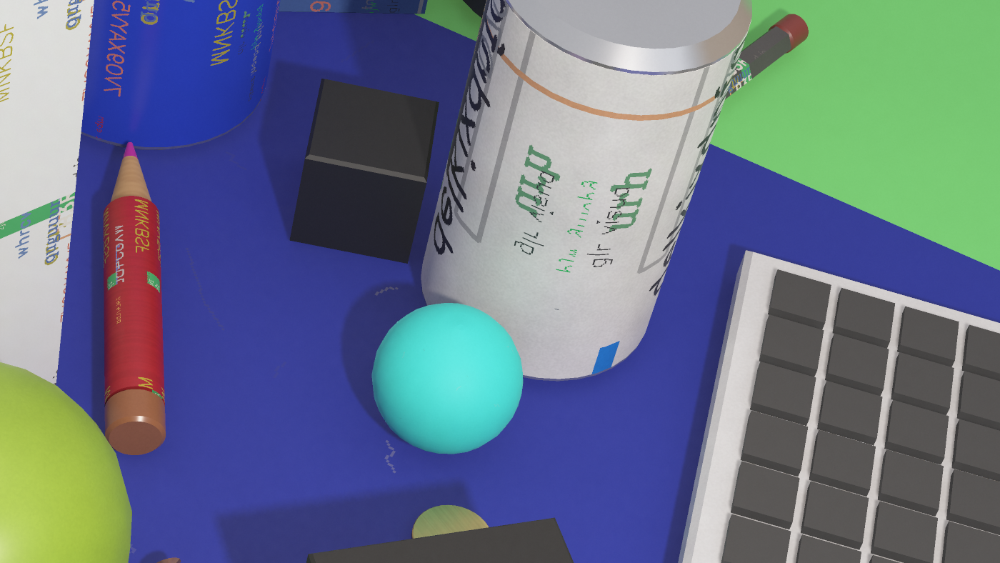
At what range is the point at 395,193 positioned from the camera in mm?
698

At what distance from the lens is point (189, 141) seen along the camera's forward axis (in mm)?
727

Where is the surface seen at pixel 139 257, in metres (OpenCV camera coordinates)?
(-0.097, -0.006, 0.678)

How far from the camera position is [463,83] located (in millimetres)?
777

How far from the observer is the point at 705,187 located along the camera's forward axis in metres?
0.77

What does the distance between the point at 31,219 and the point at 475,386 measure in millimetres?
122

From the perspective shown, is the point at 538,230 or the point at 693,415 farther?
the point at 693,415

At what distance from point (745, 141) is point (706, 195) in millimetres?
32

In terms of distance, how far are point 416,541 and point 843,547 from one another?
132 millimetres

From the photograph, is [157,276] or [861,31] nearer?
[157,276]

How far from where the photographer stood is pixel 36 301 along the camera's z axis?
62.2cm

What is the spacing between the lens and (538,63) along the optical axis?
61.9cm

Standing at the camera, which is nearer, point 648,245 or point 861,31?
point 648,245

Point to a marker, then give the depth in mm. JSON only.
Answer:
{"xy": [133, 315], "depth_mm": 663}

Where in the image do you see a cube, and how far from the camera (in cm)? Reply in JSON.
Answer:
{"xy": [365, 171], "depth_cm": 69.3}

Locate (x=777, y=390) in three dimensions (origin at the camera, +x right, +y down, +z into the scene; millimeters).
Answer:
(76, 30, 687)

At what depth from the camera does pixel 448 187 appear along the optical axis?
26.59 inches

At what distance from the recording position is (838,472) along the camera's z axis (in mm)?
670

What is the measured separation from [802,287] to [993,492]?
0.272 feet
